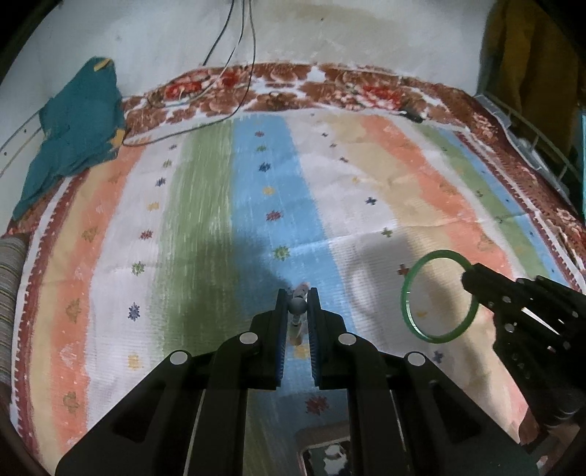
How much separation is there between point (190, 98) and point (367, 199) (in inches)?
24.23

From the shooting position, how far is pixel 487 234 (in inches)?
11.84

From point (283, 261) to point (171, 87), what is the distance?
76.4 centimetres

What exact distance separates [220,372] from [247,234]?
0.751ft

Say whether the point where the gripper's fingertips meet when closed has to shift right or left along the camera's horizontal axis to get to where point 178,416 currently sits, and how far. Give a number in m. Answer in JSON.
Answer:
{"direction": "left", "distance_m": 0.033}

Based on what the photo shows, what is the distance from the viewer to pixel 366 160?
0.392m

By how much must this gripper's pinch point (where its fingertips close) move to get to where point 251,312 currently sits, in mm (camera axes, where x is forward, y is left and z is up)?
(91, 47, -39)

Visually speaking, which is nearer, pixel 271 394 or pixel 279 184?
pixel 271 394

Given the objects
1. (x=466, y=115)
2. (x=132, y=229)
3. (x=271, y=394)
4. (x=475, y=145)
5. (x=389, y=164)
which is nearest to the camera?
(x=271, y=394)

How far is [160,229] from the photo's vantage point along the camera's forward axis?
275 mm

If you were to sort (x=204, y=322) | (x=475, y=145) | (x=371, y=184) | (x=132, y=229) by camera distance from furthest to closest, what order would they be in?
(x=475, y=145) > (x=371, y=184) > (x=132, y=229) > (x=204, y=322)

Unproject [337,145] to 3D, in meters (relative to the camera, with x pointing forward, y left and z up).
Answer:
(0.417, -0.082, 0.193)

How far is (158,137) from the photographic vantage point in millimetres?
433

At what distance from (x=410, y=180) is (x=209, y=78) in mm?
723

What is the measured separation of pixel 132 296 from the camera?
0.211 metres

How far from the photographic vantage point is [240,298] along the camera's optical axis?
9.07 inches

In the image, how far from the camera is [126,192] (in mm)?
316

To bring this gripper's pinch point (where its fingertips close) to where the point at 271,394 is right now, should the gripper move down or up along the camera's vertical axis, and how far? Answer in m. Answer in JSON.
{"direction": "down", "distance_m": 0.106}

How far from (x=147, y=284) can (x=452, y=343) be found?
14.48 inches

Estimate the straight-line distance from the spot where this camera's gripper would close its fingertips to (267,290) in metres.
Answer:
0.113

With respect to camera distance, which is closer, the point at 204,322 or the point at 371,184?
the point at 204,322

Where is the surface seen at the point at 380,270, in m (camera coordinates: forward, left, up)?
(0.253, -0.099, -0.034)

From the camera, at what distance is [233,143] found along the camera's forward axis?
403 mm

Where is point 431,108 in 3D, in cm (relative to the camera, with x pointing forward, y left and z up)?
(61.6, -49.9, 49.5)

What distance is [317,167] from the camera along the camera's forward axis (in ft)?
1.198

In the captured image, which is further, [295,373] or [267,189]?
[267,189]

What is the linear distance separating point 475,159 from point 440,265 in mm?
505
